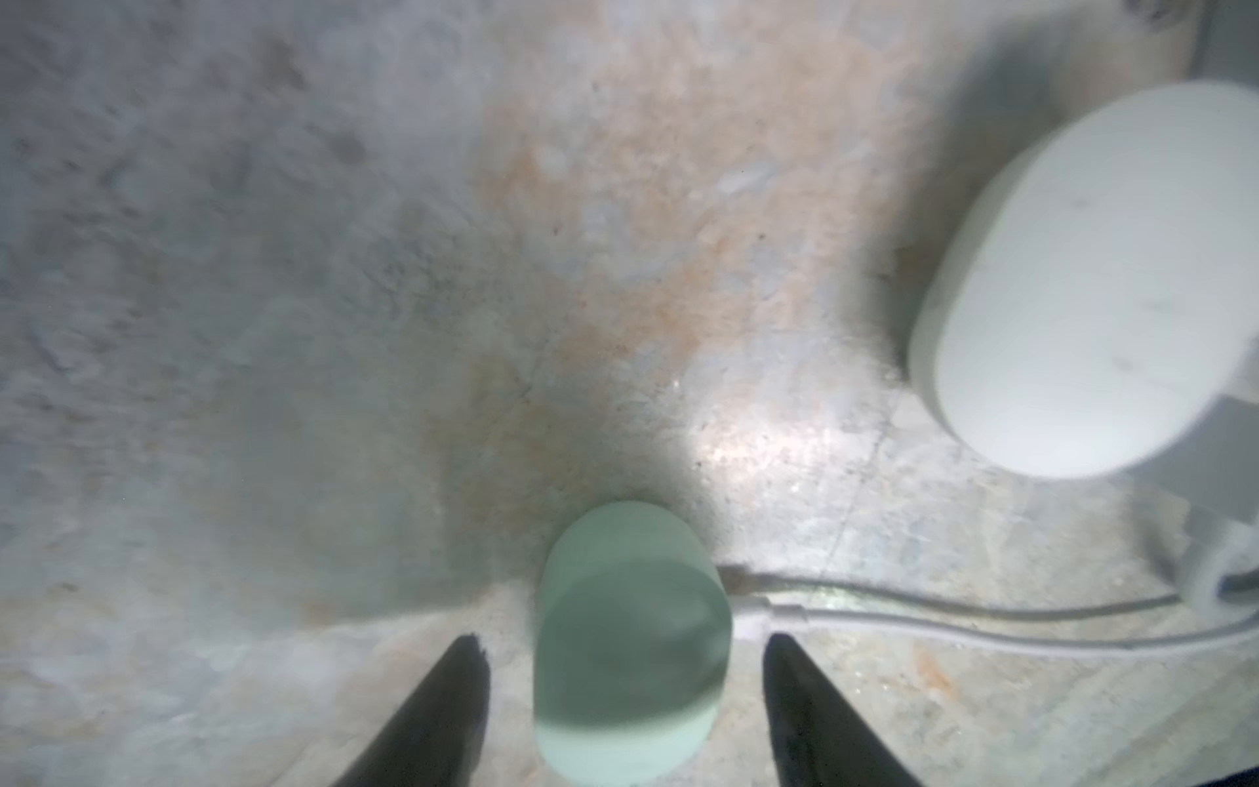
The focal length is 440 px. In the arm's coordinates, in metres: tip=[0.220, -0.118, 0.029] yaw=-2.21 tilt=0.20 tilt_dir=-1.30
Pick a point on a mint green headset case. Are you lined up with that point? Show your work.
Mint green headset case: pixel (627, 578)
Going straight down, the gripper lands at: (621, 651)
Gap right in the image ≈ 0.000 m
Gap up in the image ≈ 0.021 m
Image right, in the arm's axes = (cos(yaw), sin(yaw)) = (cos(-2.21), sin(-2.21)) = (-0.597, -0.803)
Image up, in the arm's axes = (-sin(yaw), cos(yaw)) = (0.803, -0.597)
Move = gap right * image right + gap up * image up = 0.000 * (-0.597, -0.803) + 0.021 * (0.803, -0.597) = (0.017, -0.013) m
Goal = tip + move = (0.220, -0.118) + (0.017, -0.013) = (0.237, -0.131) m
Length of the move = sqrt(0.017^2 + (-0.013)^2) = 0.021 m
Lined up (within 0.02 m)? 0.021 >= 0.02, so no
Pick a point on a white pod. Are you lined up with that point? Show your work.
White pod: pixel (1090, 286)
Going straight down, the gripper lands at: (621, 651)
Gap right in the image ≈ 0.070 m
Gap up in the image ≈ 0.072 m
Image right, in the arm's axes = (cos(yaw), sin(yaw)) = (cos(-2.21), sin(-2.21)) = (-0.597, -0.803)
Image up, in the arm's axes = (-sin(yaw), cos(yaw)) = (0.803, -0.597)
Move = gap right * image right + gap up * image up = 0.070 * (-0.597, -0.803) + 0.072 * (0.803, -0.597) = (0.016, -0.099) m
Goal = tip + move = (0.220, -0.118) + (0.016, -0.099) = (0.236, -0.217) m
Length of the move = sqrt(0.016^2 + (-0.099)^2) = 0.100 m
Lined up (within 0.02 m)? 0.100 >= 0.02, so no
